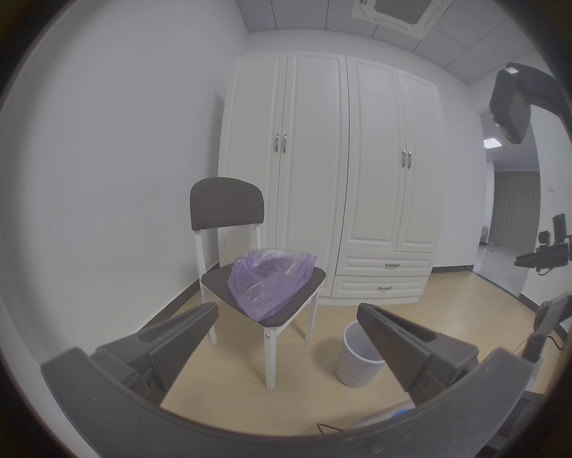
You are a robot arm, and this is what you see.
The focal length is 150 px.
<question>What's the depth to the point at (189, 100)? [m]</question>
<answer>About 0.733 meters</answer>
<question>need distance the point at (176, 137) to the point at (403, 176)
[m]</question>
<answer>About 1.417 meters</answer>
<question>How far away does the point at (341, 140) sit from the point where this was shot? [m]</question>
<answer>About 0.799 meters</answer>
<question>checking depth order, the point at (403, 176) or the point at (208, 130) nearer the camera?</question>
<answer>The point at (403, 176)</answer>
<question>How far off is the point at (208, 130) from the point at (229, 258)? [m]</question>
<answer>About 1.018 meters</answer>
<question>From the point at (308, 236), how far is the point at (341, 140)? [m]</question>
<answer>About 0.605 meters</answer>
